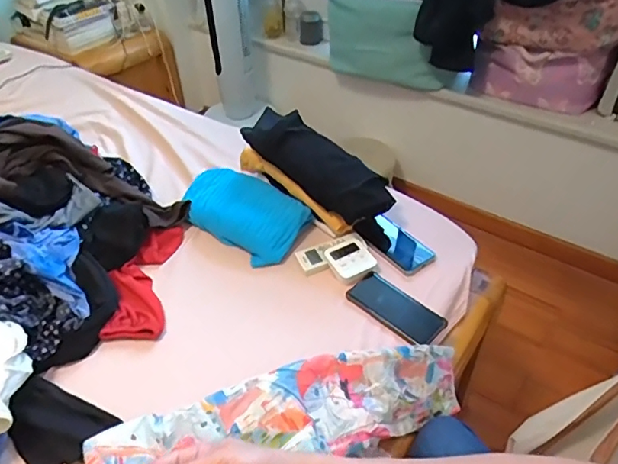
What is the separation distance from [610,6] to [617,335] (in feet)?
2.846

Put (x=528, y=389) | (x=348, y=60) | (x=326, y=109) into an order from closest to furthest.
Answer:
(x=528, y=389)
(x=348, y=60)
(x=326, y=109)

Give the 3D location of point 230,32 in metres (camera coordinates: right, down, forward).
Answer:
(-0.264, -0.668, 1.676)

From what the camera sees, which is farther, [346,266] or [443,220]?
[443,220]

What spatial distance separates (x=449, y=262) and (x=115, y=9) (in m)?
1.743

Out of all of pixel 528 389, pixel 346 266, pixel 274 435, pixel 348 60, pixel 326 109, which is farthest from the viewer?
pixel 326 109

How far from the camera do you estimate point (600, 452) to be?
94.6 cm

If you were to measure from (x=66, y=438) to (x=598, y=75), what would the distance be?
4.961 ft

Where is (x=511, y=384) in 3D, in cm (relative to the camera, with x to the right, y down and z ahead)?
(51.4, 38.7, 127.2)

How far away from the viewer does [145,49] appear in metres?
1.945

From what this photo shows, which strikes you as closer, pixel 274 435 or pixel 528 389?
pixel 274 435

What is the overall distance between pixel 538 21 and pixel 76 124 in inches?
51.08

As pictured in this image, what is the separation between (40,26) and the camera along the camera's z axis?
6.110ft

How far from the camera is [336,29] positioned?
5.563 feet

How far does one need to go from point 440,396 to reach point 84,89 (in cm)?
127.6

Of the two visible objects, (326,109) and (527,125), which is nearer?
(527,125)

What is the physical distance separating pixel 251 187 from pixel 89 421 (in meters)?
0.537

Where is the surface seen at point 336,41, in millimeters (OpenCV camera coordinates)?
(94, -658, 1732)

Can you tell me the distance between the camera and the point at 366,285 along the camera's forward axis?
871 millimetres

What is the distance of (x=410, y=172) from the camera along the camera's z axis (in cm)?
188.1

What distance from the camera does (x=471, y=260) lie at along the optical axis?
934mm

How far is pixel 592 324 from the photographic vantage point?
4.668 feet

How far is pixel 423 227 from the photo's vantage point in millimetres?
971
